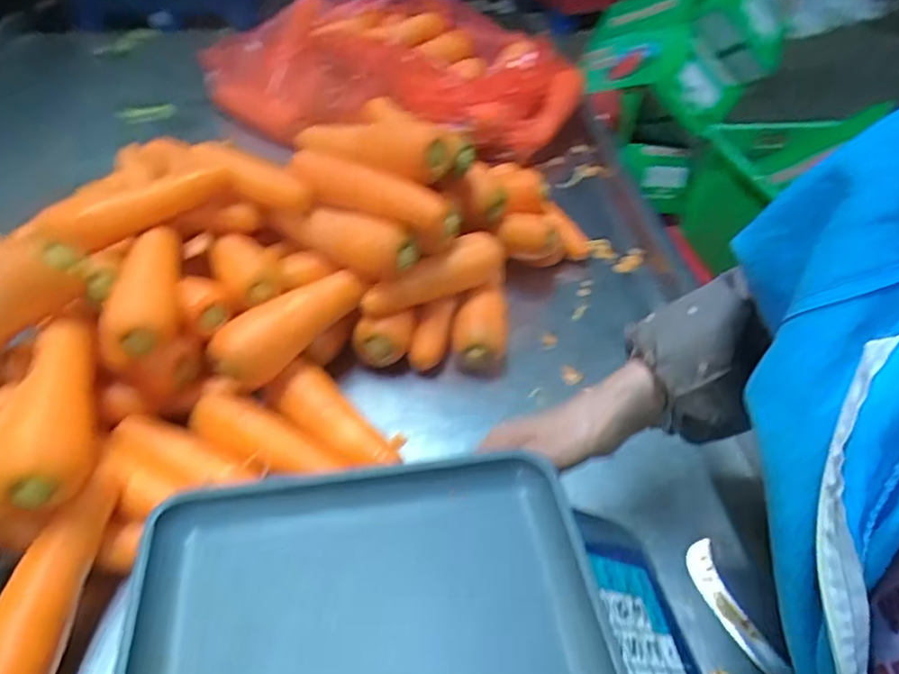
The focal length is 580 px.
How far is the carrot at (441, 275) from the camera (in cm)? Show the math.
Endpoints: (364, 315), (502, 246)
Physical size ≈ 15.5 cm
Size in pixels = √((502 - 364)² + (315 - 246)²) = 154 px
Depth = focal length × physical size / size in pixels = 580 × 15.5 / 154 = 58.4 cm
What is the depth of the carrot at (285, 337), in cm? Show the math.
Endpoints: (222, 376), (349, 271)
Physical size ≈ 15.0 cm
Size in pixels = √((349 - 222)² + (376 - 271)²) = 165 px
Depth = focal length × physical size / size in pixels = 580 × 15.0 / 165 = 52.7 cm
